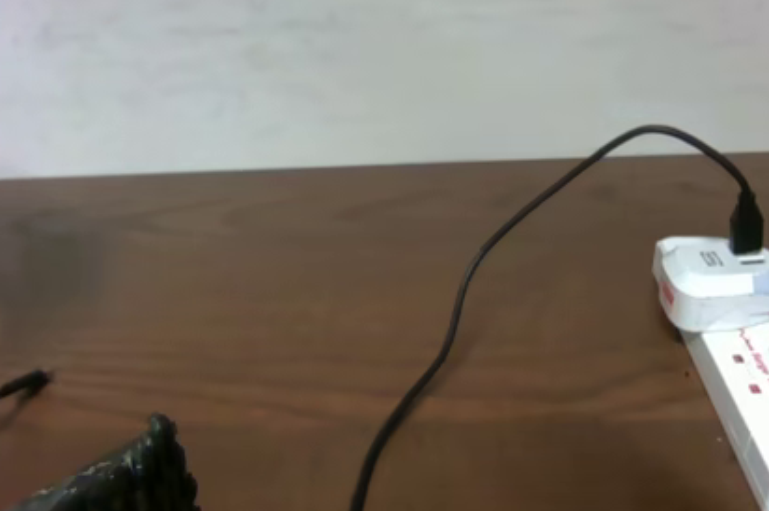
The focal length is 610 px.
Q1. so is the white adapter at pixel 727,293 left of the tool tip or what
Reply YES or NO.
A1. NO

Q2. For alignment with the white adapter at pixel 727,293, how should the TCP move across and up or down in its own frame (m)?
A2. right by 0.133 metres / down by 0.080 metres

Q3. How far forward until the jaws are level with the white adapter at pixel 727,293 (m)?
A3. 0.212 metres

